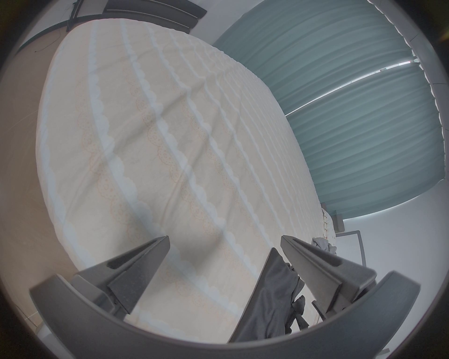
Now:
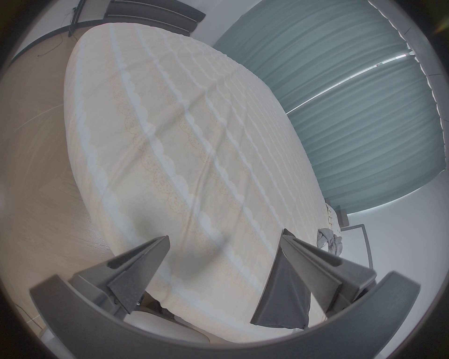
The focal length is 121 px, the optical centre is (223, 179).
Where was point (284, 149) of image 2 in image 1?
[280, 156]
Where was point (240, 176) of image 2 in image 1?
[222, 194]
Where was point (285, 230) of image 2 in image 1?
[274, 249]
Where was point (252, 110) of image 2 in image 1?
[246, 112]
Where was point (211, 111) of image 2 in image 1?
[192, 115]
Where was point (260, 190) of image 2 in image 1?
[247, 208]
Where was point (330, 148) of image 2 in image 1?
[329, 153]
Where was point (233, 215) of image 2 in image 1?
[209, 242]
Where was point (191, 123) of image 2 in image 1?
[163, 132]
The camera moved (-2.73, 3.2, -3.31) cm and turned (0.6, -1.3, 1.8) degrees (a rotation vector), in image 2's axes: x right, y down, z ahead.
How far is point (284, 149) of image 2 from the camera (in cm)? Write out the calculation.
In image 1: (280, 156)
Lens distortion: too large to triangulate
Depth ≈ 49.2 cm
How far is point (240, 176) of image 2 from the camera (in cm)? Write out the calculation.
In image 1: (222, 194)
Lens distortion: small
Without the rotation = (222, 194) rotated by (-0.6, 1.3, -1.8) degrees = (225, 195)
Shift in y = 195 - 176 = 19 px
Pixels from centre = 195 - 179 = 16 px
Depth = (focal length * move down - pixels from centre * move ahead) / shift = (121 * 3.2 - 16 * (-3.31)) / 19 = (387.2 - (-52.96)) / 19 = 440.16 / 19 = 23.2 cm
